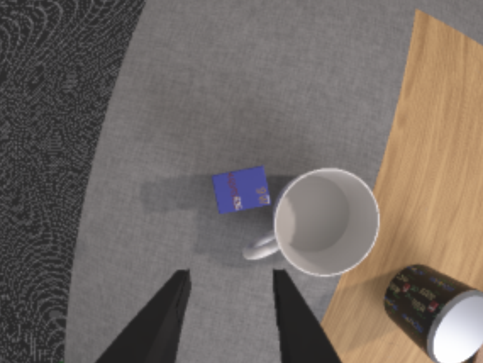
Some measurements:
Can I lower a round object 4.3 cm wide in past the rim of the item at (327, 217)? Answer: Yes.
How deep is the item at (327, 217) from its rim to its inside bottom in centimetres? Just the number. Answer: 6.8
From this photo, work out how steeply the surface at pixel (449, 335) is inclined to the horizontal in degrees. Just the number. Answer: 0
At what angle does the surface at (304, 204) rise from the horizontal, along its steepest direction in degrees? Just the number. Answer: 0
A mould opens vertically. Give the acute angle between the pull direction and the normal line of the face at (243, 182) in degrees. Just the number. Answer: 0
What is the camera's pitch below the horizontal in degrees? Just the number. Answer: 88
